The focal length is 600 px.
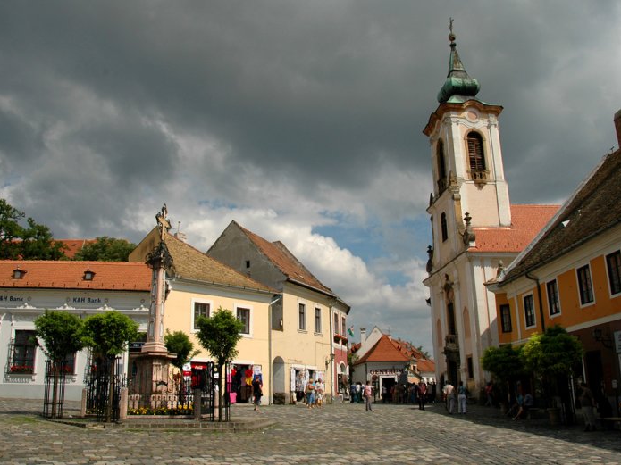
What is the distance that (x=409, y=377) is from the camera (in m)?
64.2

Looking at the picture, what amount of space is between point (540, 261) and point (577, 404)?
5.58 metres

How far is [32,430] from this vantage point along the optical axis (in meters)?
14.4

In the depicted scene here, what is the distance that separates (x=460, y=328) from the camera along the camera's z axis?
38.1 m

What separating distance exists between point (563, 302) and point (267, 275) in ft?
61.2

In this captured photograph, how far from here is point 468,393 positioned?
117ft

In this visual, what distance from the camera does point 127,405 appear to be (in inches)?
653

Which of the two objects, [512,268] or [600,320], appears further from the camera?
[512,268]

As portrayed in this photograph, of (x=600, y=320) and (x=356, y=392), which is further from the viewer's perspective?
(x=356, y=392)

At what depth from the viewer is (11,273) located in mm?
29981

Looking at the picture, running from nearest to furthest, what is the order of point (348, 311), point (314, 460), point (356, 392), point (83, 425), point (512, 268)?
point (314, 460) → point (83, 425) → point (512, 268) → point (356, 392) → point (348, 311)

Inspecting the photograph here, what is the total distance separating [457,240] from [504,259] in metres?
3.63

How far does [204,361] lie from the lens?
30.9m

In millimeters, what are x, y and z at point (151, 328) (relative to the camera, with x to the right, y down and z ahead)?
(-5164, 3134, 19426)

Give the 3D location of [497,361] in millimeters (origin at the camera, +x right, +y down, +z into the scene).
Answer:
(7647, 5268, 24478)

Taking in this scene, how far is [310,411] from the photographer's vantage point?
26.4m

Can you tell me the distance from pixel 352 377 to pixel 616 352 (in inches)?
1912

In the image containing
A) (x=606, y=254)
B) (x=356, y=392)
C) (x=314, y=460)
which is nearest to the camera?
(x=314, y=460)

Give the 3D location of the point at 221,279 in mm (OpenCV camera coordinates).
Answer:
(-4905, 2602, 32848)

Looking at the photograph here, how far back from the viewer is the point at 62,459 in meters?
9.96

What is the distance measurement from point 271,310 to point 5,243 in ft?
65.7

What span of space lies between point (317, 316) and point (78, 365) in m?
16.3
